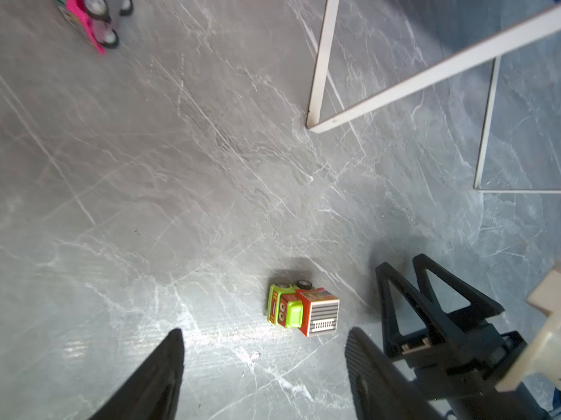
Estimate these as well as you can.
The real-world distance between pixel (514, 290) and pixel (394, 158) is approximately 35 centimeters.
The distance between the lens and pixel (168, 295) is 17 centimeters.
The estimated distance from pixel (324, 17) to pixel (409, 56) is 12 centimeters.
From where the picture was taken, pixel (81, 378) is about 15 centimeters away.
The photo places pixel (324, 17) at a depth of 21 centimeters.
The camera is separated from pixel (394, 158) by 27 centimeters.
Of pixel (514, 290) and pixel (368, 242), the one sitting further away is pixel (514, 290).
